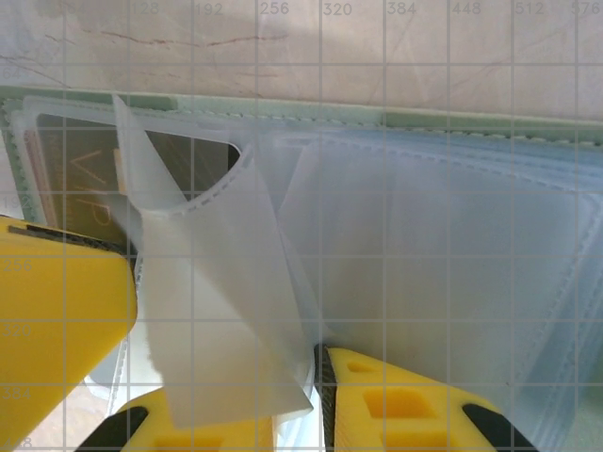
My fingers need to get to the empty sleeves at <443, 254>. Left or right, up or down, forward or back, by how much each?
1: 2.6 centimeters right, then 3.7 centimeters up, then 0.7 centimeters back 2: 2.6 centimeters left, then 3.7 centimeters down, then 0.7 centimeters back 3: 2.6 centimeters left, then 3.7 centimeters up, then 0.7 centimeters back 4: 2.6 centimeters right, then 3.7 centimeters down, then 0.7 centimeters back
1: 2.6 centimeters right, then 3.7 centimeters up, then 0.7 centimeters back

